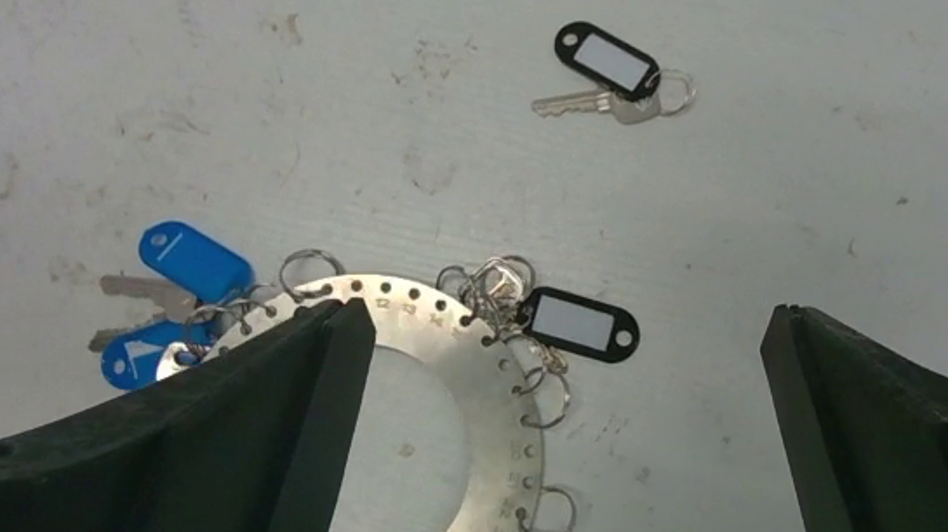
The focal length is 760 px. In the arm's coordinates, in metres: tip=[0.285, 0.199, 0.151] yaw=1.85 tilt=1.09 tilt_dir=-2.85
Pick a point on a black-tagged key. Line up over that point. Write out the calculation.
Black-tagged key: at (588, 327)
Going straight down, the gripper lands at: (584, 349)
Gap right in the picture ≈ 0.001 m
Gap up in the picture ≈ 0.008 m
Picture right, in the arm's axes = (cos(yaw), sin(yaw)) = (cos(1.85), sin(1.85)) = (-0.276, 0.961)
Picture up, in the arm's axes = (-sin(yaw), cos(yaw)) = (-0.961, -0.276)
Move = gap right * picture right + gap up * picture up = 0.001 * (-0.276, 0.961) + 0.008 * (-0.961, -0.276) = (-0.008, -0.001) m
Goal = tip + move = (0.285, 0.199) + (-0.008, -0.001) = (0.277, 0.198) m
Length of the move = sqrt((-0.008)^2 + (-0.001)^2) = 0.008 m
Lined up already (within 0.02 m)? 0.008 < 0.02, so yes
